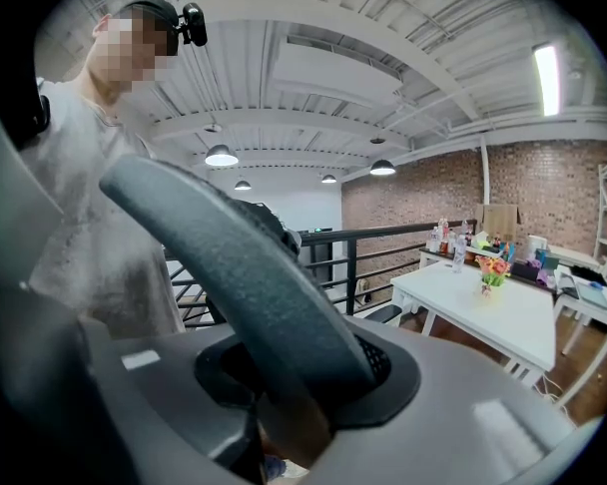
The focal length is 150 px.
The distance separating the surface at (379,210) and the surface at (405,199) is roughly 1.1 meters.
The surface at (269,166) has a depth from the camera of 5.5 meters.
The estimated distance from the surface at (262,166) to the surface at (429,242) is 6.0 meters.
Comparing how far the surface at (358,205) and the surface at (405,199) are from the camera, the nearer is the surface at (405,199).
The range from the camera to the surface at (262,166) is 5.5 meters.
